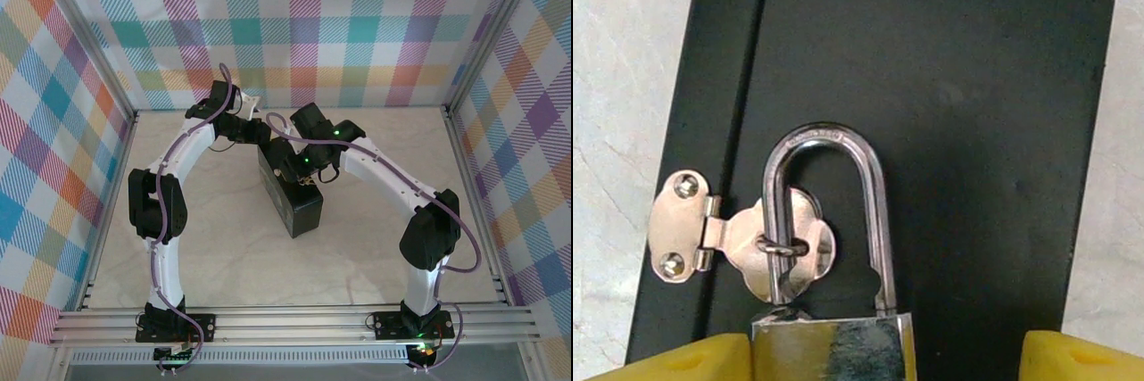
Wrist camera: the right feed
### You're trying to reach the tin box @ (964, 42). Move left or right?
right

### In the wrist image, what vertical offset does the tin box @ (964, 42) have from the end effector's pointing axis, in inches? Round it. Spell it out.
up by two inches

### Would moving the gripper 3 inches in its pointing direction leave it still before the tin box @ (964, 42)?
nope

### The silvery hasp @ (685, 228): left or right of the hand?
left

